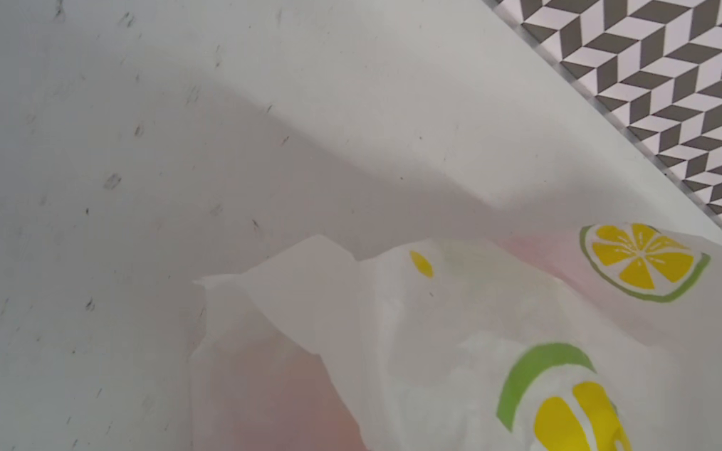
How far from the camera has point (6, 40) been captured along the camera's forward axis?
18.6 centimetres

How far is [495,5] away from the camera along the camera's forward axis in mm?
365

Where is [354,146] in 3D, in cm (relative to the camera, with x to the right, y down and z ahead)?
(-0.3, -4.2, 27.1)

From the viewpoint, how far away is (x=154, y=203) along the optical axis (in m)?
0.202

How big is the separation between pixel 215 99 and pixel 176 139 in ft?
0.092

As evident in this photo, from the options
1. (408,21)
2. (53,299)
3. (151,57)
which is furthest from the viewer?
(408,21)

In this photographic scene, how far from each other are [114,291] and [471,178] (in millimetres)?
224

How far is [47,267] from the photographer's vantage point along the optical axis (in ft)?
0.576

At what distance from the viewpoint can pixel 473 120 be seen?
33.8cm

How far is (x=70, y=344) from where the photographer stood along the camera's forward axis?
0.174 m

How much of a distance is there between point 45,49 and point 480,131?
10.14 inches

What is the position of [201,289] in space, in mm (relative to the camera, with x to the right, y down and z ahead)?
(-66, 25, 203)

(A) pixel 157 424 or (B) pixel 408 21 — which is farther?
(B) pixel 408 21

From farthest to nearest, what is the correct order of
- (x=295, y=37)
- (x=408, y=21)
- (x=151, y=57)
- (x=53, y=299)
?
1. (x=408, y=21)
2. (x=295, y=37)
3. (x=151, y=57)
4. (x=53, y=299)

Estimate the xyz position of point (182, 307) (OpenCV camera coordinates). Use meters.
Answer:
(-0.072, 0.032, 0.198)

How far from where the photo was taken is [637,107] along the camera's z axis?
412mm

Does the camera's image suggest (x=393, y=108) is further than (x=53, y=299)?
Yes

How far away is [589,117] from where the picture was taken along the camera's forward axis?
16.41 inches

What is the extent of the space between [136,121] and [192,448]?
0.126 metres

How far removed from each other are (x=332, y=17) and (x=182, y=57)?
10.3 cm

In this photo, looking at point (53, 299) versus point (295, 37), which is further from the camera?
point (295, 37)

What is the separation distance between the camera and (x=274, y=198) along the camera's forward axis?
23.4 cm

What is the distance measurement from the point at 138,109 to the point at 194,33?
0.163 ft
